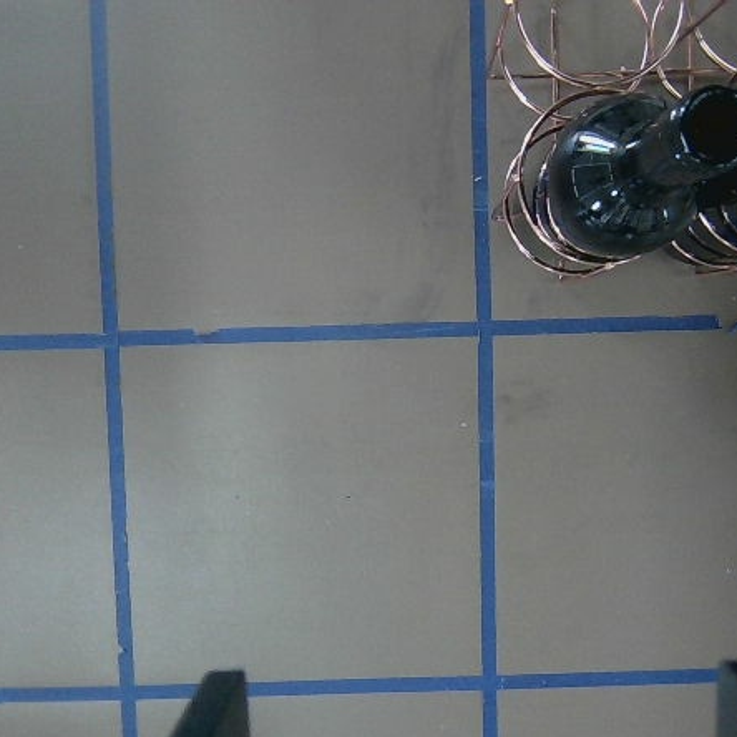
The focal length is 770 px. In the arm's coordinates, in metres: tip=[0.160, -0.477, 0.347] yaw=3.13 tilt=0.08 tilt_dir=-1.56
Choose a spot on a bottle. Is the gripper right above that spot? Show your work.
Bottle: pixel (624, 166)
Where the gripper would land: (441, 480)
Offset right in the image ≈ 0.072 m
Offset up in the image ≈ 0.150 m
Image right, in the arm's axes = (cos(yaw), sin(yaw)) = (cos(3.13), sin(3.13)) = (-1.000, 0.012)
Image up, in the arm's axes = (-sin(yaw), cos(yaw)) = (-0.012, -1.000)
Move = offset right × image right + offset up × image up = 0.072 × (-1.000, 0.012) + 0.150 × (-0.012, -1.000) = (-0.074, -0.149) m
New position = tip + move = (0.160, -0.477) + (-0.074, -0.149) = (0.086, -0.626) m
Distance to move = √((-0.074)² + (-0.149)²) = 0.166 m
Lined up (within 0.02 m)? 0.166 ≥ 0.02, so no
